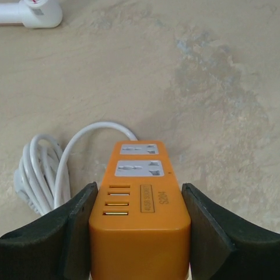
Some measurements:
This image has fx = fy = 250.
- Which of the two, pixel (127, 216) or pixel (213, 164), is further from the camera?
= pixel (213, 164)
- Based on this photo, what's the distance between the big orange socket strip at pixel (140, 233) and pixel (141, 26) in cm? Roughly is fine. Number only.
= 29
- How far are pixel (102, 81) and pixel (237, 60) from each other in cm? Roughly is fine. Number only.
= 17
